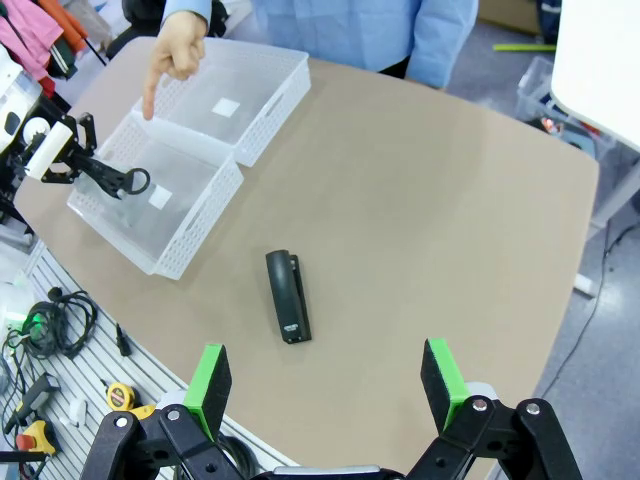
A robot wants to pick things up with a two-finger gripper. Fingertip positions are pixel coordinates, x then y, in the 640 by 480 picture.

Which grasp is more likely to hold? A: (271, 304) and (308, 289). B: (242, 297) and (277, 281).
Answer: A

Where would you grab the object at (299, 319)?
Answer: [[271, 301], [309, 292]]

